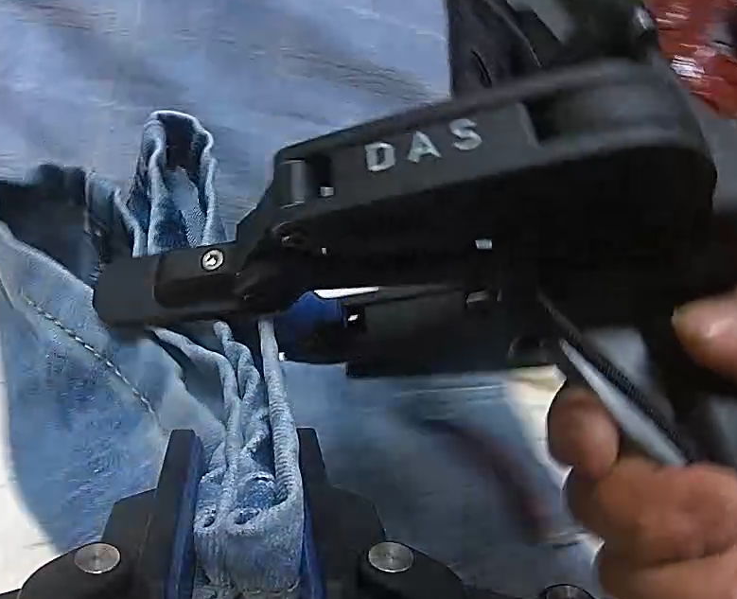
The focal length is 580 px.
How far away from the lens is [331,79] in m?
0.630

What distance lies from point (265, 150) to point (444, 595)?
0.582 m

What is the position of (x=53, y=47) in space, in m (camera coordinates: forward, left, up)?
(0.498, 0.314, 0.263)

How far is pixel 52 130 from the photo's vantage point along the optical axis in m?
0.509

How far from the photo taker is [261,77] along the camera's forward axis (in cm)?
59.6

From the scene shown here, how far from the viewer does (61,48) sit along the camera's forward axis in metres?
0.502

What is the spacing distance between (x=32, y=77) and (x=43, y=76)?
1.2cm

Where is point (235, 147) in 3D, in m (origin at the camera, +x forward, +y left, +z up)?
(0.591, 0.138, 0.161)

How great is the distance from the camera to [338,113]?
2.090ft

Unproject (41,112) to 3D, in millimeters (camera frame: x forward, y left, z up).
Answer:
(502, 324, 192)

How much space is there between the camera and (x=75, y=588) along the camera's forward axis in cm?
6.5

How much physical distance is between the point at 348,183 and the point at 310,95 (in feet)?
1.796

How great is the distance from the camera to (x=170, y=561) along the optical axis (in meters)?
0.078

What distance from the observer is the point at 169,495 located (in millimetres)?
92

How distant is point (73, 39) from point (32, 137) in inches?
4.52

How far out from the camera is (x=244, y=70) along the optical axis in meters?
0.587

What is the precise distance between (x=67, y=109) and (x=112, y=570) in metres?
0.568
